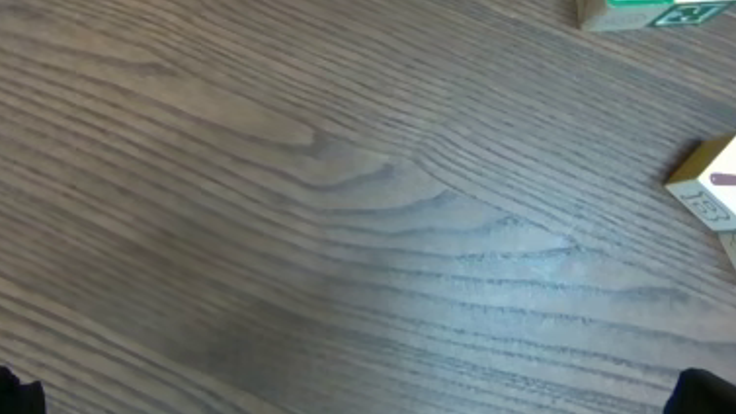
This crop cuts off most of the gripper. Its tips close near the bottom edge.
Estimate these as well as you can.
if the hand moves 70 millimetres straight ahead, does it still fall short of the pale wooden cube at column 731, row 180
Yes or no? Yes.
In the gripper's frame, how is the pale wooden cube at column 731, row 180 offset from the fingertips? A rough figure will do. Right 170 millimetres, down 44 millimetres, forward 168 millimetres.
